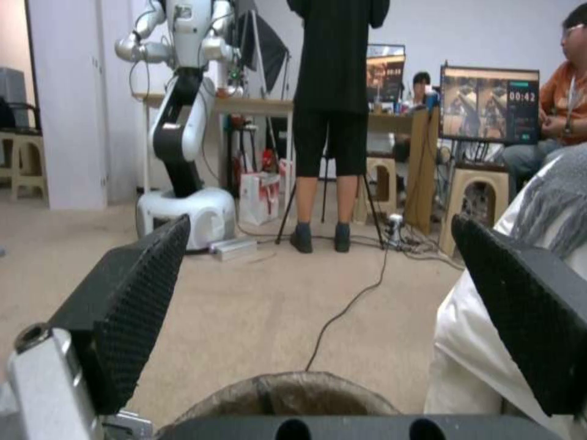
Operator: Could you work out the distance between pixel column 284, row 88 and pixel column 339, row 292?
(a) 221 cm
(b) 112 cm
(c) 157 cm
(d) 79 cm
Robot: a
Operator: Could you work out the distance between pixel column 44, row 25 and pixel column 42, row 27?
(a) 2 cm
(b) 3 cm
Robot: a
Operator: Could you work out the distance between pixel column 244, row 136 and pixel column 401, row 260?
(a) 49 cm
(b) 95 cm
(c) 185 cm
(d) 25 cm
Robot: c
